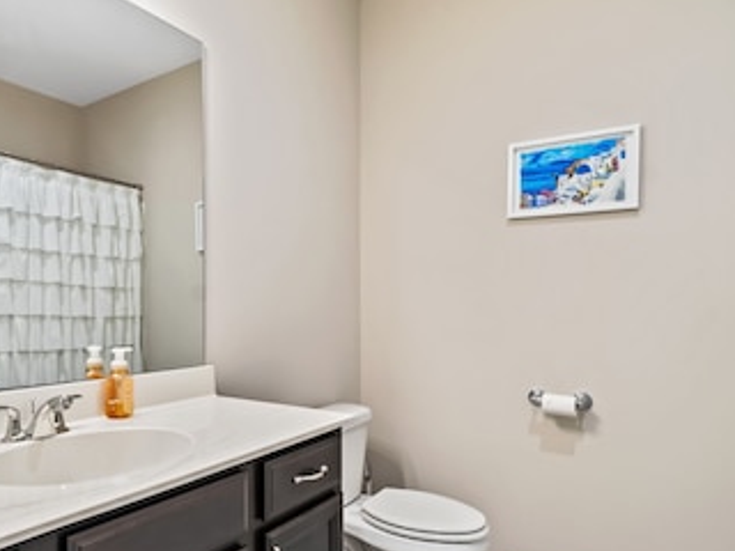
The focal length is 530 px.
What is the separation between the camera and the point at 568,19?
7.25 ft

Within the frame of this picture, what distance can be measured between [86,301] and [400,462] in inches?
63.3

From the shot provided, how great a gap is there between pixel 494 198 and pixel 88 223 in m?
1.58

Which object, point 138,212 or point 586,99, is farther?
point 586,99

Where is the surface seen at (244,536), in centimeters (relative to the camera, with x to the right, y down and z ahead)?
(-26, 53, 103)

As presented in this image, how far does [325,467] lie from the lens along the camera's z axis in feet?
4.20

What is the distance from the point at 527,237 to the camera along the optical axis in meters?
2.24

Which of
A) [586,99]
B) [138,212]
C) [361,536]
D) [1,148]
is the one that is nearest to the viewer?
[1,148]

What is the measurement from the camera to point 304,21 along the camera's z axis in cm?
226

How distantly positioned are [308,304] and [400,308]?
0.48 metres

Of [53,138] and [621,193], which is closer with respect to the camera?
[53,138]

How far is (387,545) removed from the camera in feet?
5.73

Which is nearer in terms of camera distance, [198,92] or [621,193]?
[198,92]

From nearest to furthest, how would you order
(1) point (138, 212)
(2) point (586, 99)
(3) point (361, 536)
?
(1) point (138, 212)
(3) point (361, 536)
(2) point (586, 99)

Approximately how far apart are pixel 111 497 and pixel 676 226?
6.53 feet

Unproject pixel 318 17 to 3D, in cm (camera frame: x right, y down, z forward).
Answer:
(-24, -111, 234)

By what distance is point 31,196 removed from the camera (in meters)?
1.24

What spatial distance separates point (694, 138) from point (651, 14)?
18.8 inches

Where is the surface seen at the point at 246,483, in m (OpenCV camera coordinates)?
(-0.25, 0.42, 1.04)

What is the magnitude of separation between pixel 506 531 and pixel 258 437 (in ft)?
4.98

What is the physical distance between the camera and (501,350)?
2.26 meters

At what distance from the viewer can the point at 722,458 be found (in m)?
1.95

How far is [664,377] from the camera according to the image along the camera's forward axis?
6.65 ft
